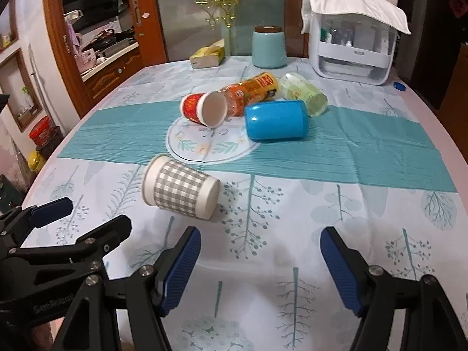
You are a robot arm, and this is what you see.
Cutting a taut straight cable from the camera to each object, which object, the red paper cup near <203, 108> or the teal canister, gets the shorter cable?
The red paper cup
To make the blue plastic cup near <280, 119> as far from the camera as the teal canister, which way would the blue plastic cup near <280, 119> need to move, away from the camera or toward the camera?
Away from the camera
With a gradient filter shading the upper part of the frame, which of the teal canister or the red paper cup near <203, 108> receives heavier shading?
The teal canister
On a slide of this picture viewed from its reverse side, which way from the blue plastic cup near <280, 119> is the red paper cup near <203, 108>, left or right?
Right
